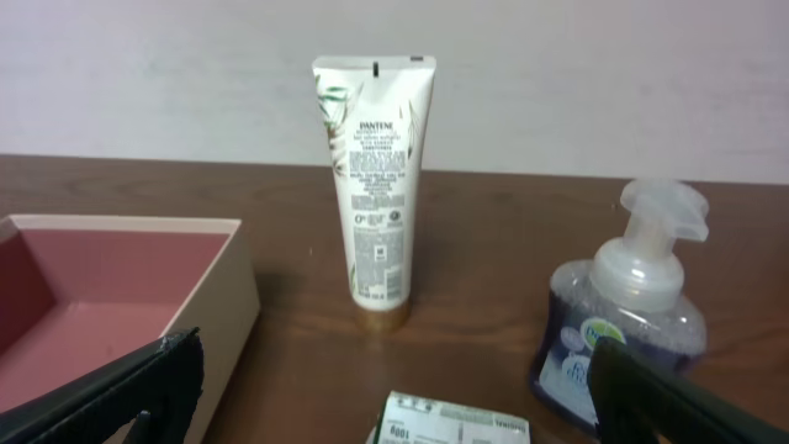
With y measured upward from the image's bottom edge, is the y of the bottle at (618, 297) less than the y of the tube?
[a] no [b] yes
=> b
Suppose the picture is mirrored top-to-bottom. Is the tube then to the left or right of the bottle at (618, 297)?
[a] left [b] right
=> a
If x runs from the photo's left edge rightward, is the bottle at (618, 297)'s x minus the tube's x positive?
[a] yes [b] no
=> a
